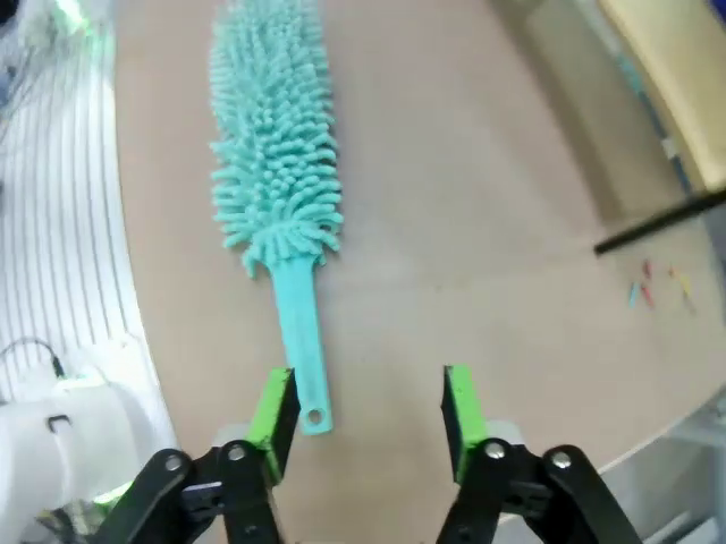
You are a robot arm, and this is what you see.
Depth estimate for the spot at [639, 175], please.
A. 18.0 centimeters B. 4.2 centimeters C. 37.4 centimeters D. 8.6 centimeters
C
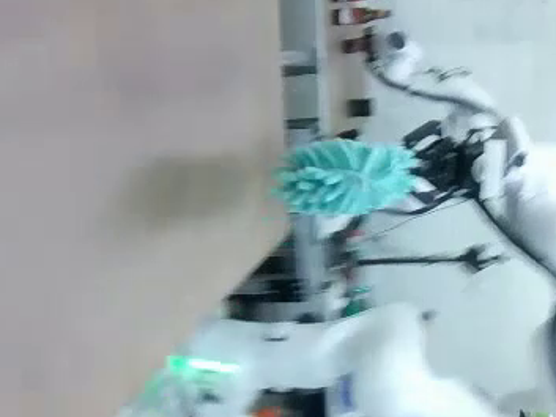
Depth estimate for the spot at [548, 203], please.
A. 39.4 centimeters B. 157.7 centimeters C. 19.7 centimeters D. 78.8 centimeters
D
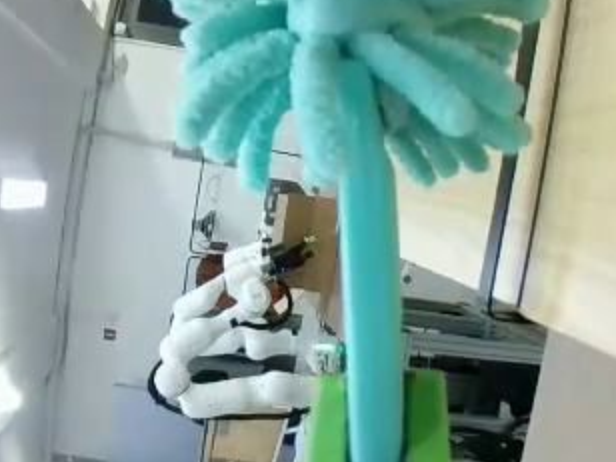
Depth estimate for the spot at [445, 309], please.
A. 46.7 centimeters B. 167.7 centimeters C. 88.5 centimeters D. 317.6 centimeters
D
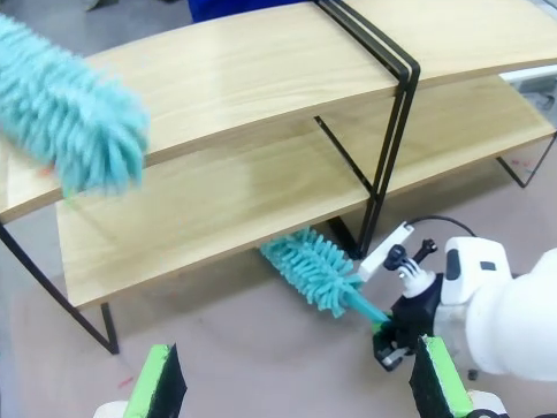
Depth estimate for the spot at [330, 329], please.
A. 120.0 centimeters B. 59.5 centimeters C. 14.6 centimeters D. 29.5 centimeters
B
